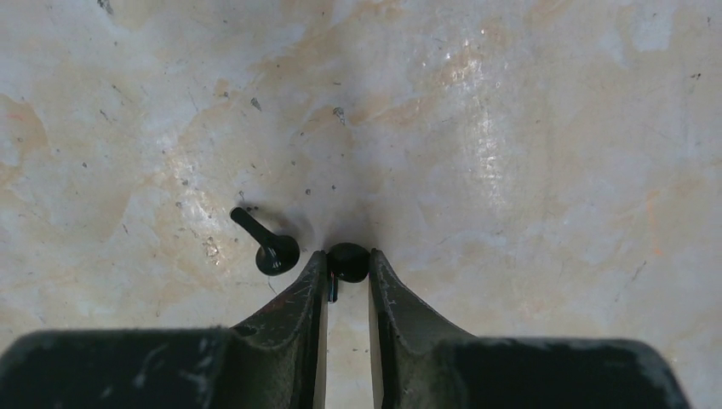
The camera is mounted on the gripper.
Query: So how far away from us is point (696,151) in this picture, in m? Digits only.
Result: 0.132
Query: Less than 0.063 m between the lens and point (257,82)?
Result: No.
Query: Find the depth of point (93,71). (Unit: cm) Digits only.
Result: 12.8
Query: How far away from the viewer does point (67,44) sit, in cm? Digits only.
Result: 12.5
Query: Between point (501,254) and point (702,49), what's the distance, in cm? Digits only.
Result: 9.4
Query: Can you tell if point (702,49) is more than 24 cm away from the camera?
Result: No.
